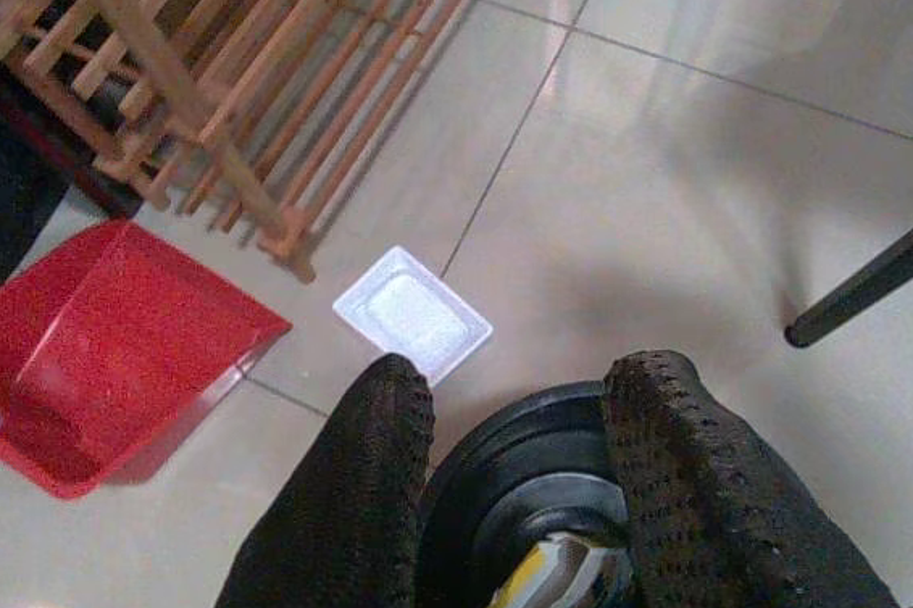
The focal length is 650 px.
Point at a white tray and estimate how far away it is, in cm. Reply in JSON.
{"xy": [413, 312], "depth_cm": 68.6}
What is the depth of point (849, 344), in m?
0.65
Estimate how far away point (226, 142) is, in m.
0.47
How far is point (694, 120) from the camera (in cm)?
74.2
